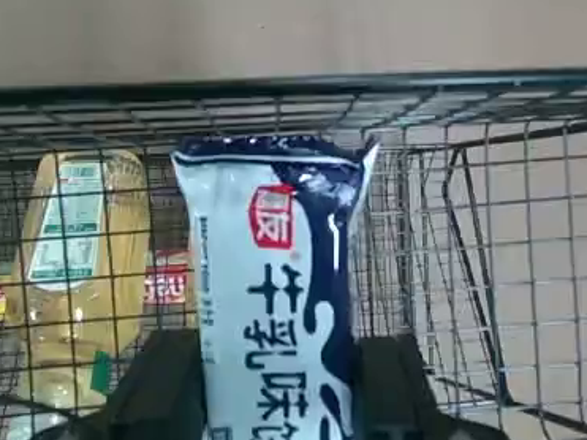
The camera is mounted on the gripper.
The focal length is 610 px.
Please compare the point at (429, 276) and the point at (233, 420) and say which is nearer to the camera.
Answer: the point at (233, 420)
Please compare the point at (277, 230) and the point at (293, 30) and say which is nearer to the camera.
Answer: the point at (277, 230)
Please compare the point at (27, 11) and the point at (171, 266) and say which is nearer to the camera.
Answer: the point at (171, 266)
Work out how far the point at (225, 45) is from the camera's viewpoint. No need to be exact.
Answer: 20 in
I want to know how far the point at (277, 230) is from the point at (27, 11). No need to be exact.
Answer: 19 in
